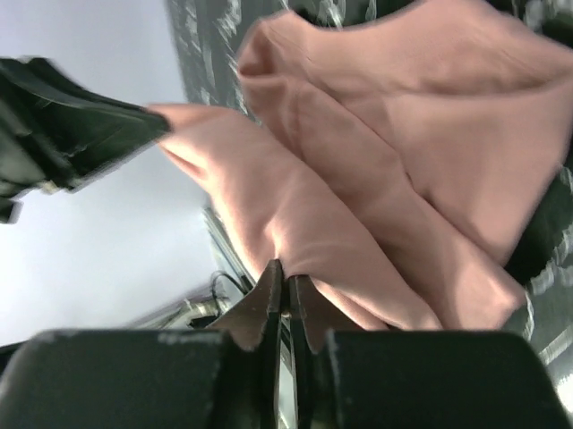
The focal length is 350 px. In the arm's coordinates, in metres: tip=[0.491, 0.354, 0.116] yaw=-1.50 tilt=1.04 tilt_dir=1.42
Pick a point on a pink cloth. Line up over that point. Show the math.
Pink cloth: pixel (398, 170)
Spot straight below the gripper: (336, 241)
Gap right in the picture ~ -0.024 m (measured parallel to the ground, though from here the point appears right of the landing spot)
Gap up in the picture ~ 0.006 m
Picture right, in the arm's axes = (cos(yaw), sin(yaw)) = (cos(-1.50), sin(-1.50)) = (0.071, -0.997)
Picture up, in the arm's axes = (-sin(yaw), cos(yaw)) = (0.997, 0.071)
Move = gap right * picture right + gap up * picture up = -0.024 * (0.071, -0.997) + 0.006 * (0.997, 0.071) = (0.004, 0.024) m
New position = tip + move = (0.491, 0.354) + (0.004, 0.024) = (0.495, 0.378) m
Distance to move = sqrt(0.004**2 + 0.024**2) = 0.024 m
Already lined up (within 0.02 m)? 0.024 >= 0.02, so no
